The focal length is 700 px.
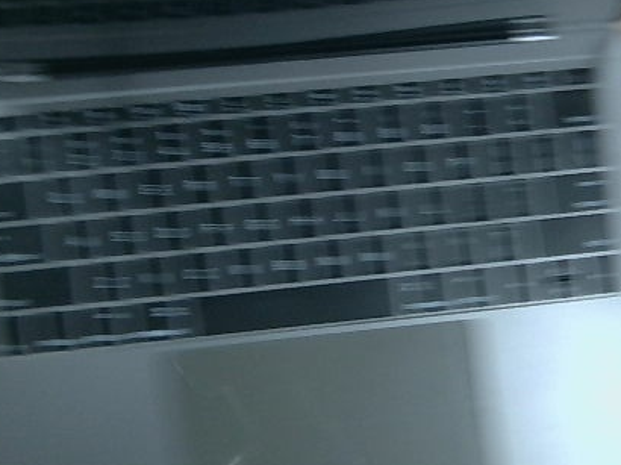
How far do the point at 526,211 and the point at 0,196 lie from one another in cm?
22.7

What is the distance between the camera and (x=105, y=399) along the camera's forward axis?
1.011ft

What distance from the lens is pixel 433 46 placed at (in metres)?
0.306

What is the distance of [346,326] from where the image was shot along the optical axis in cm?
30.8

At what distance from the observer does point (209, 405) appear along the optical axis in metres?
0.309

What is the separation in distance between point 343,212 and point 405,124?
0.156 ft

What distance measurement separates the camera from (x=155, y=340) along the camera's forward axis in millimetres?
307

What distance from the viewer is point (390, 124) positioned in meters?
0.305

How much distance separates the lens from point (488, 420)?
0.312 metres

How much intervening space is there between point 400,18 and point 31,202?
0.175 metres

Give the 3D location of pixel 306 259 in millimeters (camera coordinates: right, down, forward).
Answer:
(-2, 12, 308)

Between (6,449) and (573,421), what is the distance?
0.246 m

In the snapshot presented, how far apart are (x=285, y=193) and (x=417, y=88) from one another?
0.074m

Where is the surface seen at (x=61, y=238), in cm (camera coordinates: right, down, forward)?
(-10.6, 0.2, 30.5)

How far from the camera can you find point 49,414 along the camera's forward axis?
308mm

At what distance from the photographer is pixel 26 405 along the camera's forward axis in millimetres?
308

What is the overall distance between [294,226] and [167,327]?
7.0cm

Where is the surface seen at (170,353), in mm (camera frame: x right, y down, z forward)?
(-60, 52, 308)
